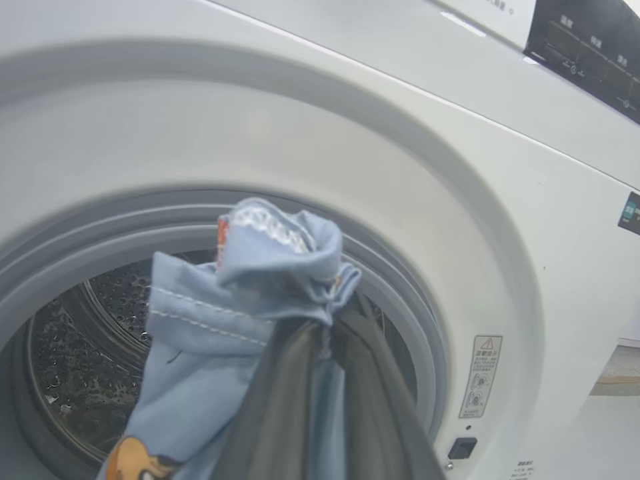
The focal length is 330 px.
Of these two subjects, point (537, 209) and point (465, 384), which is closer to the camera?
point (537, 209)

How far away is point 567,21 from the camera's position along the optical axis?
0.172 m

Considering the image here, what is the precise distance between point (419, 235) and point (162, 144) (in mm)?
150

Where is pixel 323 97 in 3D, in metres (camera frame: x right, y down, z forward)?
(0.001, -0.069, 0.158)

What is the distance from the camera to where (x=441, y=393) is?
25.1 cm

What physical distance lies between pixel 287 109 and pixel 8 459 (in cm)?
28.8

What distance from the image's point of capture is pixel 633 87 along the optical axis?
0.197 m

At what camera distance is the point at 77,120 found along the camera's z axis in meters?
0.143

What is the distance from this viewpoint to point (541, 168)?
193mm

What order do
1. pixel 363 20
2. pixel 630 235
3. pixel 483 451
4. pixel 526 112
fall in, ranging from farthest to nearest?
pixel 483 451
pixel 630 235
pixel 526 112
pixel 363 20

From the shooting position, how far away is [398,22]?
0.501 feet

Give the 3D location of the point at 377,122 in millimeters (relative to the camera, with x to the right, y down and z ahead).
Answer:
(30, -62, 170)

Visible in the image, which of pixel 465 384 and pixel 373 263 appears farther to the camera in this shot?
pixel 465 384

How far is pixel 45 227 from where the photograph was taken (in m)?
0.156

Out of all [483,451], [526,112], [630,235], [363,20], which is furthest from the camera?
[483,451]

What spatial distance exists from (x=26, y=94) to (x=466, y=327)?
0.281m

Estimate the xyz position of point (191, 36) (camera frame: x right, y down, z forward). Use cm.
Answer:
(-5.1, -8.1, 12.8)

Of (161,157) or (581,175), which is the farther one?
(581,175)

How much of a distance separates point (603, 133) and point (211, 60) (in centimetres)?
24.1

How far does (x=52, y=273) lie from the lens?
0.534ft

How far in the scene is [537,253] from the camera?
20.9 centimetres

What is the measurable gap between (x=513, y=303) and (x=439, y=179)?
118 mm

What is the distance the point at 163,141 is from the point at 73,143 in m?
0.037
